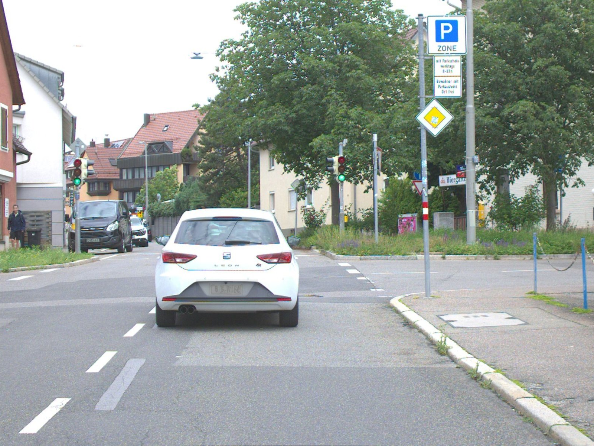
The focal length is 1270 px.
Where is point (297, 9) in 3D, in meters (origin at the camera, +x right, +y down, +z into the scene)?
(0.04, -8.09, 48.48)

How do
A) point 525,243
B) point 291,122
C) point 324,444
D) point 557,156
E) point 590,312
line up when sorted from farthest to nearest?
point 291,122
point 557,156
point 525,243
point 590,312
point 324,444

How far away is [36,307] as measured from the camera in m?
18.9

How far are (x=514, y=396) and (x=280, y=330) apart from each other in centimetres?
576

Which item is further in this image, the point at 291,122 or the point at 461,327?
the point at 291,122

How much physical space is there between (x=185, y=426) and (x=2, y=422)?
1.32m

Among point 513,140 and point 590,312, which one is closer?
point 590,312

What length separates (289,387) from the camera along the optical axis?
1054 cm

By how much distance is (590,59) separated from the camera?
36.3m

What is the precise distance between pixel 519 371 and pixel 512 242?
902 inches

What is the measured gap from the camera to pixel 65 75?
63.1m

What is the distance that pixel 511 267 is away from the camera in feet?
97.3

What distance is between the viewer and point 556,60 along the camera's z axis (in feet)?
118

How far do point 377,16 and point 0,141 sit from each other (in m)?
14.4

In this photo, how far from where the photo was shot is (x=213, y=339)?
1426cm

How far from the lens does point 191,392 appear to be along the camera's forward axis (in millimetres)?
10241

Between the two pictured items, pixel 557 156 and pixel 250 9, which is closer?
pixel 557 156

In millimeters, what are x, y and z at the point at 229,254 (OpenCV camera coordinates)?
(-770, 359, 14421)

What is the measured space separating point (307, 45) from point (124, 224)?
9411mm

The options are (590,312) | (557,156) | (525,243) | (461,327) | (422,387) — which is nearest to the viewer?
(422,387)

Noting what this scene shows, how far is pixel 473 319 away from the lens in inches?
625

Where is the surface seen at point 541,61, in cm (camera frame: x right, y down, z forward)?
(735, -483, 3846)

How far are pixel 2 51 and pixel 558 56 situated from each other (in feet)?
64.3
